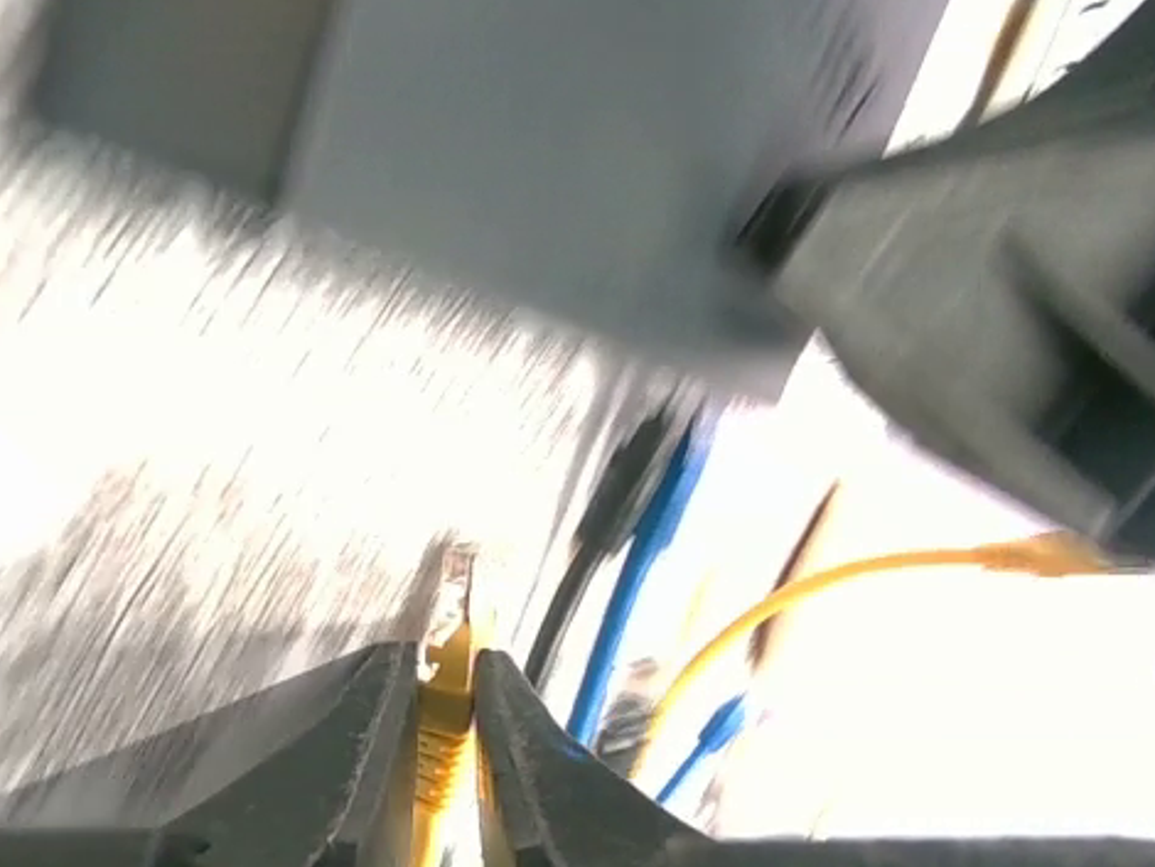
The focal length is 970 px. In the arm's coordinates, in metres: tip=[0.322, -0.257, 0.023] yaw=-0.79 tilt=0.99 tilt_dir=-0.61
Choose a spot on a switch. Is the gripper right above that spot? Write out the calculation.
Switch: at (519, 101)
Going straight down, the gripper lands at: (441, 668)
Gap right in the image ≈ -0.017 m (measured in the arm's xy plane; from this camera angle, the point appears right of the landing spot)
Gap up in the image ≈ 0.090 m
Image right, in the arm's axes = (cos(yaw), sin(yaw)) = (cos(-0.79), sin(-0.79)) = (0.704, -0.710)
Image up, in the arm's axes = (-sin(yaw), cos(yaw)) = (0.710, 0.704)
Move = gap right * image right + gap up * image up = -0.017 * (0.704, -0.710) + 0.090 * (0.710, 0.704) = (0.052, 0.075) m
Goal = tip + move = (0.322, -0.257) + (0.052, 0.075) = (0.374, -0.182) m
Distance to move = sqrt(0.052^2 + 0.075^2) = 0.091 m
Lined up (within 0.02 m)? 0.091 >= 0.02, so no
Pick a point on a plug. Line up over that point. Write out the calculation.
Plug: at (453, 612)
Going straight down, the gripper lands at: (441, 668)
Gap right in the image ≈ 0.013 m
Gap up in the image ≈ -0.003 m
Image right, in the arm's axes = (cos(yaw), sin(yaw)) = (cos(-0.79), sin(-0.79)) = (0.704, -0.710)
Image up, in the arm's axes = (-sin(yaw), cos(yaw)) = (0.710, 0.704)
Move = gap right * image right + gap up * image up = 0.013 * (0.704, -0.710) + (-0.003) * (0.710, 0.704) = (0.007, -0.011) m
Goal = tip + move = (0.322, -0.257) + (0.007, -0.011) = (0.329, -0.268) m
Distance to move = sqrt(0.007^2 + (-0.011)^2) = 0.013 m
Lined up before the move (within 0.02 m)? 0.013 < 0.02, so yes
